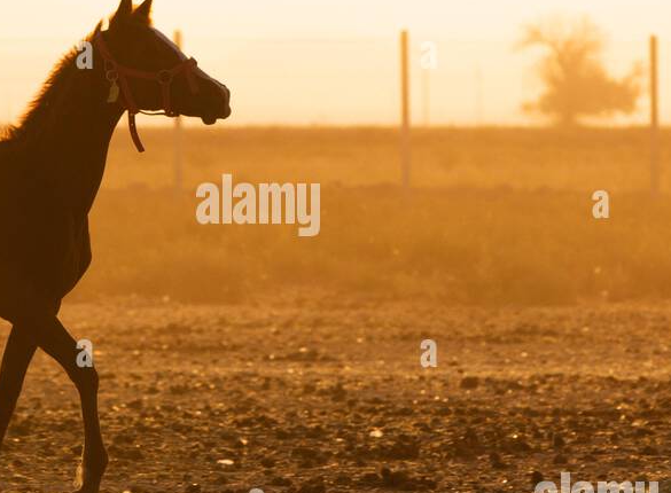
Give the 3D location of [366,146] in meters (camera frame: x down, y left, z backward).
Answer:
(-3.42, -1.05, -72.55)

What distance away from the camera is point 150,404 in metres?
16.2

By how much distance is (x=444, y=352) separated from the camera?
2050 centimetres

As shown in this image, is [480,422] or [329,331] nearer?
[480,422]

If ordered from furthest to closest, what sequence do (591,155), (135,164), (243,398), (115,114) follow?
(591,155) > (135,164) > (243,398) > (115,114)

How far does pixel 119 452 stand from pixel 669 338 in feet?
30.4

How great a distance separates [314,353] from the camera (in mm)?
20094

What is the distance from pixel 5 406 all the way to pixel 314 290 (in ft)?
50.9

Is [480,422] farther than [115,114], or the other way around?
[480,422]

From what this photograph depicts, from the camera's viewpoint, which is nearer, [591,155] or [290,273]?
[290,273]

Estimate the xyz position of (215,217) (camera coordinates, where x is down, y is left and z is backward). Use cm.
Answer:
(-36, 148, -2604)

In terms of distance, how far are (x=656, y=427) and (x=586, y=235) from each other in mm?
13833

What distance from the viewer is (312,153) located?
69.8m

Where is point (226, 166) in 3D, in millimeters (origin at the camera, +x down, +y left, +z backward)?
(-2058, 2813, -54791)

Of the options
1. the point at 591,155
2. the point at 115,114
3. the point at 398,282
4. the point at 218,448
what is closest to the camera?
the point at 115,114

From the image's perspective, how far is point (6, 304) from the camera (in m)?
10.6

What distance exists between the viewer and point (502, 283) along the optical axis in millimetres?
25917

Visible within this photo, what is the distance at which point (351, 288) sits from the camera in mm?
26460

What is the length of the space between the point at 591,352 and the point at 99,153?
10.2 m

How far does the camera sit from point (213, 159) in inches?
2423

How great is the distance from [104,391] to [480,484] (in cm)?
558

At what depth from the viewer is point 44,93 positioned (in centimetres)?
1111

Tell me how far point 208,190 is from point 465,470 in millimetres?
16310
